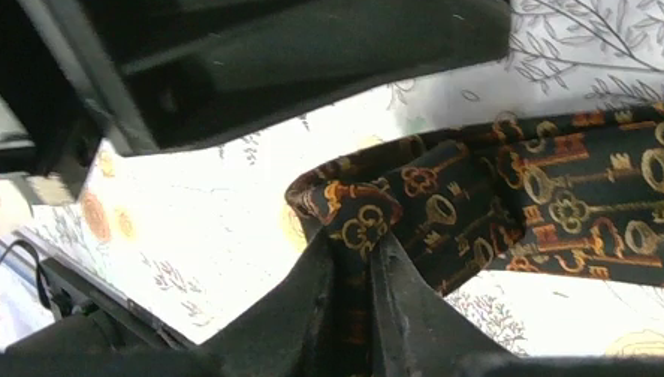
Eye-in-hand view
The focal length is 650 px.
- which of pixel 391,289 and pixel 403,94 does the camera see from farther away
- Pixel 403,94
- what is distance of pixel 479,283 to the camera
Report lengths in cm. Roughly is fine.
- 22 centimetres
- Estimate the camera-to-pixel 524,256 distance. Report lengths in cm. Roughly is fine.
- 19 centimetres
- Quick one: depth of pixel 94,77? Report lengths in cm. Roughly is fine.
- 13 centimetres
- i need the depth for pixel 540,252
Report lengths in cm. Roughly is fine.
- 18 centimetres
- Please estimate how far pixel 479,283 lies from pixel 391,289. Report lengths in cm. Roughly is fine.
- 12 centimetres
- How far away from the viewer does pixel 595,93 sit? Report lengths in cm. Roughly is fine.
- 16 centimetres
